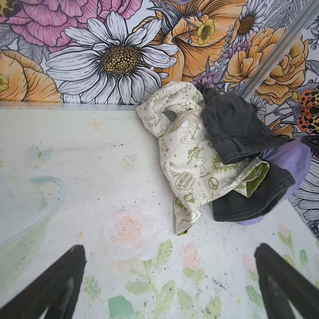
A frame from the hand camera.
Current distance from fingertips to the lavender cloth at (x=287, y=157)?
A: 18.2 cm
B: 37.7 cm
B: 37.7 cm
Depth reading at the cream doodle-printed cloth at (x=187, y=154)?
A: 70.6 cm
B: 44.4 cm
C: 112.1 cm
B: 44.4 cm
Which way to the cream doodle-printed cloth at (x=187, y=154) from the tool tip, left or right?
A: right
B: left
A: right
